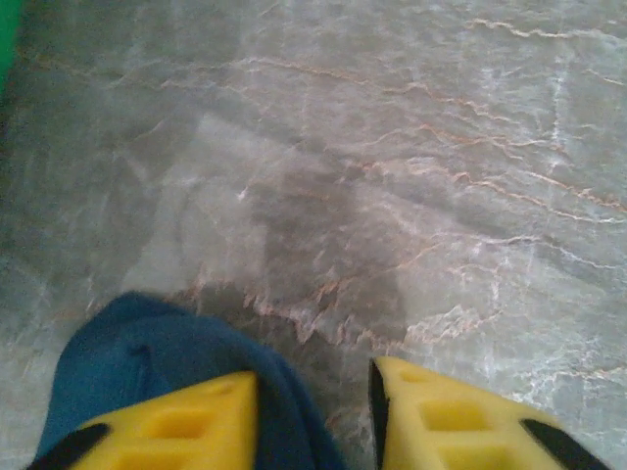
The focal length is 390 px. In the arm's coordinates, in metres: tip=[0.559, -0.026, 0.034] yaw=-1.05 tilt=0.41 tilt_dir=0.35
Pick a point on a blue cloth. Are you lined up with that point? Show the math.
Blue cloth: pixel (144, 350)
Going straight down, the gripper lands at: (310, 357)
Error right in the picture ≈ -0.043 m
Error up in the picture ≈ 0.006 m
Picture right, in the arm's axes = (cos(yaw), sin(yaw)) = (cos(-1.05), sin(-1.05)) = (0.498, -0.867)
Picture up, in the arm's axes = (-sin(yaw), cos(yaw)) = (0.867, 0.498)
Move = error right × picture right + error up × picture up = -0.043 × (0.498, -0.867) + 0.006 × (0.867, 0.498) = (-0.016, 0.040) m
Target = tip + move = (0.559, -0.026) + (-0.016, 0.040) = (0.543, 0.014) m
Distance to move = √((-0.016)² + 0.040²) = 0.043 m
Lined up (within 0.02 m)? 0.043 ≥ 0.02, so no
